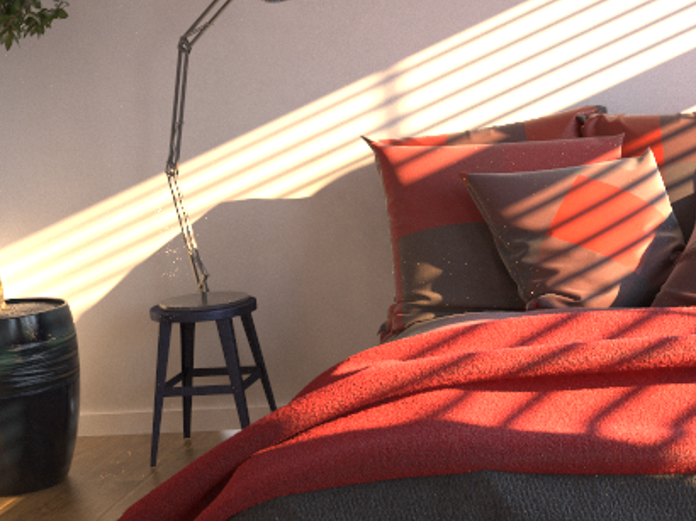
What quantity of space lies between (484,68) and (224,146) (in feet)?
2.97

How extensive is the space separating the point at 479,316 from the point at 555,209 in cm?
40

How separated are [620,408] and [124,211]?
8.83ft

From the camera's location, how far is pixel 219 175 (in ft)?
16.7

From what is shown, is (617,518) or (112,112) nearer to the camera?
(617,518)

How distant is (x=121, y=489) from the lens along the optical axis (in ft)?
15.1

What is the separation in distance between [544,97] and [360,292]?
895 mm

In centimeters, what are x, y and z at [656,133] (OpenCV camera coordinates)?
(93, -39, 446)

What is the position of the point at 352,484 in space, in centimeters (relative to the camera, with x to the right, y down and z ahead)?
(1, 42, 283)

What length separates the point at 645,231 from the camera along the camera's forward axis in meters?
4.07

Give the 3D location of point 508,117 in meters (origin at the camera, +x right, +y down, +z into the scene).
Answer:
(0.52, -0.46, 4.86)

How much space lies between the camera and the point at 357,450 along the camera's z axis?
283 cm

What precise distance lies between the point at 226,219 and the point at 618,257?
1601 millimetres

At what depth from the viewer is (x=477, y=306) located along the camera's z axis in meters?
4.15

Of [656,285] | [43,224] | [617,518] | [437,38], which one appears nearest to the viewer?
[617,518]

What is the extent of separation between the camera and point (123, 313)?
17.2 ft

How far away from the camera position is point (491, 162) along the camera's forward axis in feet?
14.3

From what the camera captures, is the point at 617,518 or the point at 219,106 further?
the point at 219,106

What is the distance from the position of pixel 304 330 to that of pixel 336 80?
2.77 feet

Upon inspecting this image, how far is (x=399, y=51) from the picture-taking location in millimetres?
4911

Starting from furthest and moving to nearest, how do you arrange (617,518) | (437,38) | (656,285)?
(437,38) > (656,285) > (617,518)

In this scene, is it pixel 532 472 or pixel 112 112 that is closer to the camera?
pixel 532 472

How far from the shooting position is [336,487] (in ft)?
9.30
